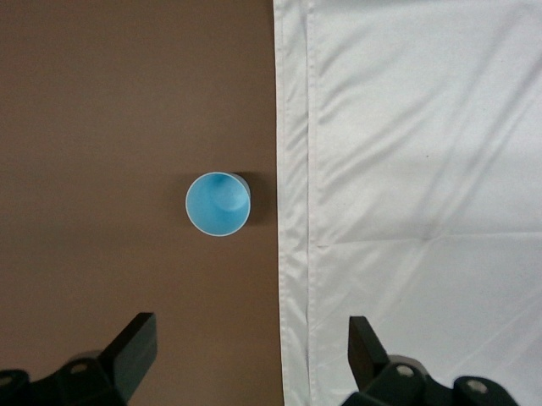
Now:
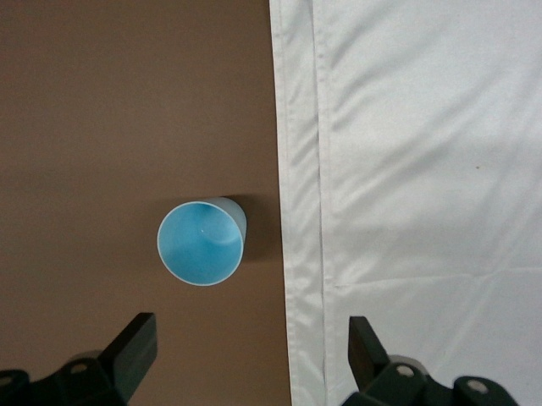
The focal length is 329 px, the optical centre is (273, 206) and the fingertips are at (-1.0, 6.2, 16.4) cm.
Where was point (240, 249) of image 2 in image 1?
[246, 212]
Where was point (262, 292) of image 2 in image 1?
[261, 249]
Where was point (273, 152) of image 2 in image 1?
[273, 139]
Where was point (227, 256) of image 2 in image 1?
[235, 217]
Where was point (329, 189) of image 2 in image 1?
[315, 170]
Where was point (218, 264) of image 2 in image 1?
[229, 222]
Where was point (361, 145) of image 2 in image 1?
[340, 136]
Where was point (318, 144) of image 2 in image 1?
[307, 134]
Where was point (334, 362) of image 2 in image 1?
[315, 307]
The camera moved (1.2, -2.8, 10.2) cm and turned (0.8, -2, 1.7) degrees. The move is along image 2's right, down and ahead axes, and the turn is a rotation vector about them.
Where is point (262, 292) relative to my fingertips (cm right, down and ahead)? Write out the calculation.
Match in image 1: (261, 249)
Lens distortion: small
Without the rotation = (261, 249) rotated by (-0.8, 2, -1.7) degrees = (274, 254)
Shift in y = 254 - 292 = -38 px
Pixels from centre = 254 - 206 = 48 px
Depth = (focal length · move down - pixels from centre · move ahead) / shift = (329 · (-2.8) - 48 · 10.2) / (-38) = (-921.2 - 489.6) / (-38) = -1410.8 / (-38) = 37.1 cm
Right of the camera = (x - centre x) · depth / focal length = (262 - 273) · 37.1 / 329 = -1.2 cm
Down from the camera = (y - centre y) · depth / focal length = (292 - 206) · 37.1 / 329 = 9.7 cm
Offset = (right, down, depth) - fingertips = (-1.2, 9.7, 37.1) - (-1.0, 6.2, 16.4) = (-0.2, 3.5, 20.7) cm
Between the fingers? no
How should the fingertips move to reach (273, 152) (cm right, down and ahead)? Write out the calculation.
Match in image 1: (273, 139)
Lens distortion: small, but there's too little parallax to triangulate reliably
Depth ≈ 34.4 cm
Right of the camera = (x - centre x) · depth / focal length = (273 - 273) · 34.4 / 329 = 0.0 cm
Down from the camera = (y - centre y) · depth / focal length = (152 - 206) · 34.4 / 329 = -5.6 cm
Offset = (right, down, depth) - fingertips = (0.0, -5.6, 34.4) - (-1.0, 6.2, 16.4) = (1.0, -11.8, 18.0) cm
Between the fingers? no
